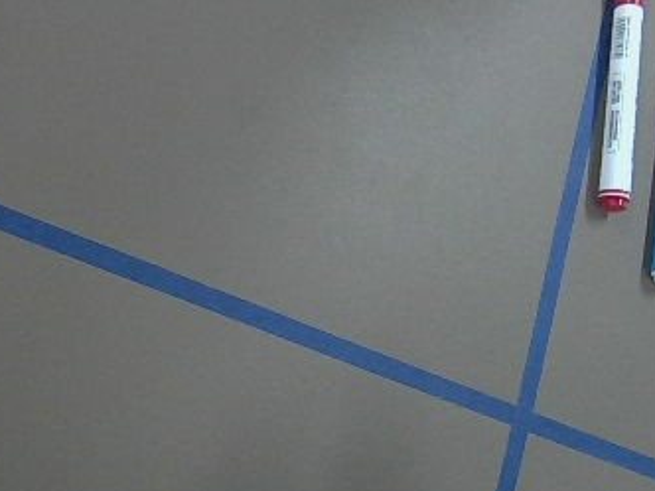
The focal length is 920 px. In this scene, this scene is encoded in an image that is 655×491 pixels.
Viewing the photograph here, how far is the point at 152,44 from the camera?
1.339ft

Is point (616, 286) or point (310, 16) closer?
point (310, 16)

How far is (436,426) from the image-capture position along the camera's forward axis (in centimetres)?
43.7

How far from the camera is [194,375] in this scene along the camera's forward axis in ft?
1.29

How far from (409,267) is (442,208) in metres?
0.04

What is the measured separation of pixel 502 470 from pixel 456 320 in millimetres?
76

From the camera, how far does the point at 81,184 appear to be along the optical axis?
385 mm

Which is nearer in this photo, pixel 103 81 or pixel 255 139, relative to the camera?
pixel 103 81

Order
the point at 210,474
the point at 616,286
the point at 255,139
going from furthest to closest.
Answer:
the point at 616,286 > the point at 255,139 > the point at 210,474

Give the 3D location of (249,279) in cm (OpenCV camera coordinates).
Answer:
(-3.5, 1.5, 40.9)

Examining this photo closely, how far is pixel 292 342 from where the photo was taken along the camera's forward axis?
413 mm

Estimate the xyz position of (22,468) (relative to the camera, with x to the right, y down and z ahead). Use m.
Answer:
(-0.122, 0.089, 0.357)

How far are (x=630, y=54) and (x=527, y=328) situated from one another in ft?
0.53

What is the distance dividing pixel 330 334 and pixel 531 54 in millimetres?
191

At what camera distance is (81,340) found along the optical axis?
0.37 meters

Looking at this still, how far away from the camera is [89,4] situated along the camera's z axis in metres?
0.40

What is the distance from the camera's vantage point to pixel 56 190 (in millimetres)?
380

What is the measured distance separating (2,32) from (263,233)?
0.14 meters

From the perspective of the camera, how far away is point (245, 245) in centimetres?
41.1

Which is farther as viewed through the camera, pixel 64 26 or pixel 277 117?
pixel 277 117

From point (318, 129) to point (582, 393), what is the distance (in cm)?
19.1

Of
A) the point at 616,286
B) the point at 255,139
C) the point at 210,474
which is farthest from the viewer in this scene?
the point at 616,286

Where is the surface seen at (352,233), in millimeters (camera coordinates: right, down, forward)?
(11, -6, 434)
